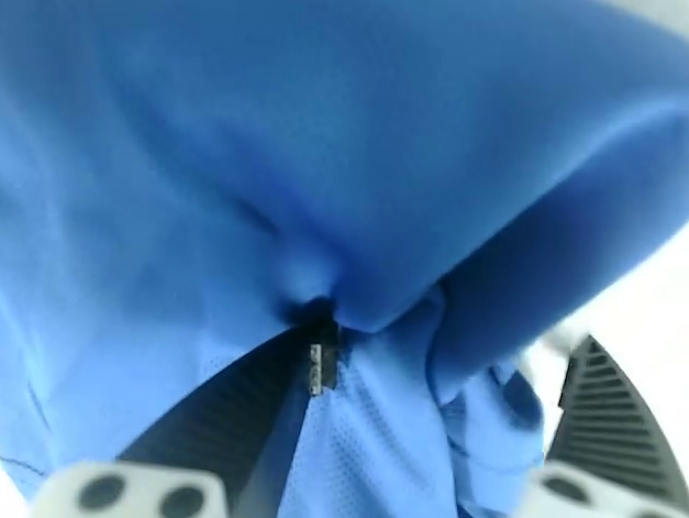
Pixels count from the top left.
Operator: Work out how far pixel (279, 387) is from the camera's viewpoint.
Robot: 104 millimeters
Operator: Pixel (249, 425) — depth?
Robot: 93 millimeters
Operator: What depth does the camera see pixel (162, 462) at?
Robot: 81 millimeters
